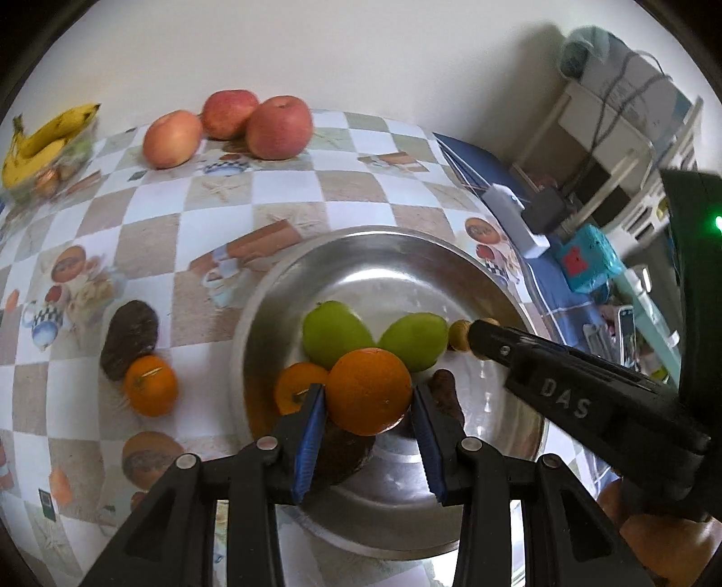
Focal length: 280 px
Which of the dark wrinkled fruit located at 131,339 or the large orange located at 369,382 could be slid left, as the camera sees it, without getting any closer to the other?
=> the dark wrinkled fruit
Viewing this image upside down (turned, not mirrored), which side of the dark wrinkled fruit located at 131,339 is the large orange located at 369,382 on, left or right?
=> left
